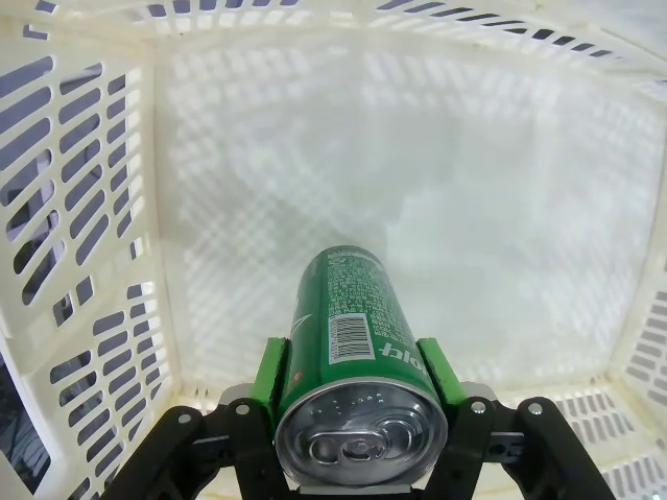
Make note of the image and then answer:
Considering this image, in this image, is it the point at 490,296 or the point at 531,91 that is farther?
the point at 490,296

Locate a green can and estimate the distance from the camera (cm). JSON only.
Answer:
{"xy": [349, 325], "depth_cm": 12.3}

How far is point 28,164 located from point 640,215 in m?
0.351

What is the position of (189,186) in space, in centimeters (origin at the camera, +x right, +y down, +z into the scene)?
(-8.2, -3.7, 20.4)

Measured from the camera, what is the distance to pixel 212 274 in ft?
0.730

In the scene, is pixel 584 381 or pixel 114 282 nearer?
pixel 114 282

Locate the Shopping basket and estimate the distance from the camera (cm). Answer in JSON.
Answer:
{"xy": [82, 208], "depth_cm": 13.6}

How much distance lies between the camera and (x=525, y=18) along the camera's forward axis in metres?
0.111

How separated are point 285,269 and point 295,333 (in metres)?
0.090

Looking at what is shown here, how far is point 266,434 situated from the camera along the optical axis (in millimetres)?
91

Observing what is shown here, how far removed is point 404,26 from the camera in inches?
6.50

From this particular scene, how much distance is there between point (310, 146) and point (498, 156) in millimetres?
108

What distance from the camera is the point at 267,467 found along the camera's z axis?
0.080 meters

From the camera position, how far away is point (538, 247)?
0.221 m

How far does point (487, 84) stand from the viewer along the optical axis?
7.32 inches

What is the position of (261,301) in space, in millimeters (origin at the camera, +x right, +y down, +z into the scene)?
(-44, 31, 230)

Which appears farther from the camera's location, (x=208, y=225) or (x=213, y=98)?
(x=208, y=225)

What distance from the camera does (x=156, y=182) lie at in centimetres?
20.1

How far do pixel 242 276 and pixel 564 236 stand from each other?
0.209 metres
